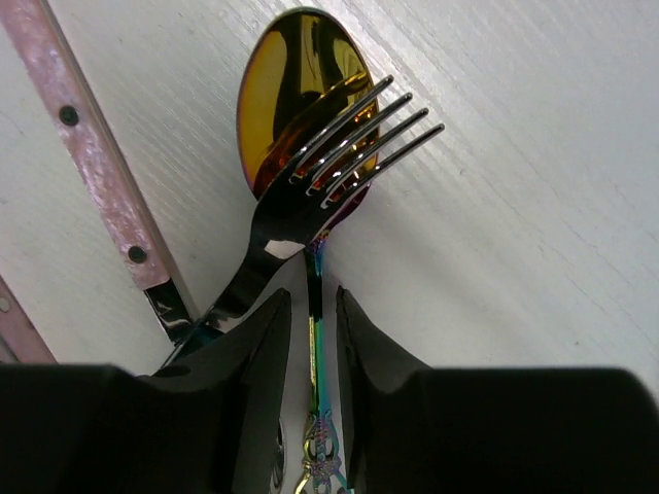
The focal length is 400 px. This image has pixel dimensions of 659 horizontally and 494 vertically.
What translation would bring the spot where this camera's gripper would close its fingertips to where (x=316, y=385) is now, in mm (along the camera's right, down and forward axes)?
(1, 36, 12)

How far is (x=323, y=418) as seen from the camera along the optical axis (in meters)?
0.17

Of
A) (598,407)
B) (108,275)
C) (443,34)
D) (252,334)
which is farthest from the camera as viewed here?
(108,275)

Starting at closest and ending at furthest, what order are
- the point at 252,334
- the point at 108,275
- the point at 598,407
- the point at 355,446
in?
the point at 598,407 → the point at 355,446 → the point at 252,334 → the point at 108,275

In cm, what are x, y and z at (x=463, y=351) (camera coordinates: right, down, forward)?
(5.4, 4.0, 16.3)

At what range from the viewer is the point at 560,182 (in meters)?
0.14

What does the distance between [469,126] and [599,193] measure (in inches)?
2.20

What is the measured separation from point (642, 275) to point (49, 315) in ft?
0.74

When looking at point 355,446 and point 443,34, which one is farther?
point 443,34

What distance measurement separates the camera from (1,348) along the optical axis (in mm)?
150

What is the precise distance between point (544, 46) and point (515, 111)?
0.068 feet

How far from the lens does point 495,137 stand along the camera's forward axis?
0.14 metres

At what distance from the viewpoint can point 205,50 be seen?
0.404ft

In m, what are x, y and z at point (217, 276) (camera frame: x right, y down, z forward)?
(-0.041, 0.008, 0.147)

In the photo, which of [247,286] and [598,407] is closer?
[598,407]

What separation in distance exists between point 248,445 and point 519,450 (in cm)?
6.8

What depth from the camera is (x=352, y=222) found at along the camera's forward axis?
143 mm

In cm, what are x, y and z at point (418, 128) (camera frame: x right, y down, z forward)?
(3.0, -4.2, 13.4)

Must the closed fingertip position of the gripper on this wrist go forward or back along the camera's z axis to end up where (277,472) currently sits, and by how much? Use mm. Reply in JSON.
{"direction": "forward", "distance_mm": 26}

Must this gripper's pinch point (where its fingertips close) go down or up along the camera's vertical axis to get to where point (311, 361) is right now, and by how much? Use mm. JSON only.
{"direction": "down", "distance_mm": 26}

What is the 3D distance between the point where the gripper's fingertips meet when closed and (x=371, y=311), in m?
0.02

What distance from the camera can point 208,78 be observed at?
12.6cm

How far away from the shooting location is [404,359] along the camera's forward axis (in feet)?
0.28

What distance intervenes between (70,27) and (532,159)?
15.4cm

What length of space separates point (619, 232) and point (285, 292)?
126mm

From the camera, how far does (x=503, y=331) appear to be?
0.527 feet

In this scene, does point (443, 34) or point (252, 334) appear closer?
point (252, 334)
